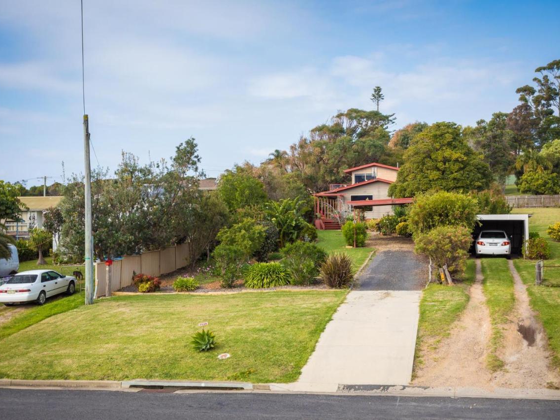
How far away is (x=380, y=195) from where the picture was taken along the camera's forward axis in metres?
42.8

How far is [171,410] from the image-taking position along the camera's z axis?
867 centimetres

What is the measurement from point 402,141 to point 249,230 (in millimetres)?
50265

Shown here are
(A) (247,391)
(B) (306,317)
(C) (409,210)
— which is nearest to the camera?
(A) (247,391)

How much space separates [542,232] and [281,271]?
21847 mm

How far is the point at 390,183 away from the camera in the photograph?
137 feet

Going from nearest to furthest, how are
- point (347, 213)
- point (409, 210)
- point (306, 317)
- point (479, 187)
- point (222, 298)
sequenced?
1. point (306, 317)
2. point (222, 298)
3. point (409, 210)
4. point (479, 187)
5. point (347, 213)

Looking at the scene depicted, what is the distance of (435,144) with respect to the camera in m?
31.8

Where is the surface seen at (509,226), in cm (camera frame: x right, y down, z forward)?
(1311, 96, 2883)

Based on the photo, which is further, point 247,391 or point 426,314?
point 426,314

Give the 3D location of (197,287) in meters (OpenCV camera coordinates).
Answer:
(-3.45, 3.24, 21.02)

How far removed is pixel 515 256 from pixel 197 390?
20578mm

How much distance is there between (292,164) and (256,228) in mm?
36588

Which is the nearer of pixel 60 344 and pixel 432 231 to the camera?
pixel 60 344

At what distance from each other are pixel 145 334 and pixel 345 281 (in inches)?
305

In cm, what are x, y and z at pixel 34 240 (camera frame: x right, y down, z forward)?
(-1777, 217, 3615)

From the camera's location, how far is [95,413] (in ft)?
28.3

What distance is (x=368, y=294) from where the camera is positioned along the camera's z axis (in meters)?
16.8

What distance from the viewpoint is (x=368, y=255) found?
25.3 m

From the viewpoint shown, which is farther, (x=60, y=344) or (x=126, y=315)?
(x=126, y=315)

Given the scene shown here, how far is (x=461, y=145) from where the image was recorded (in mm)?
31554

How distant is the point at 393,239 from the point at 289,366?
2203 cm

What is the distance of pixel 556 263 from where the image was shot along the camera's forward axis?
69.9 ft
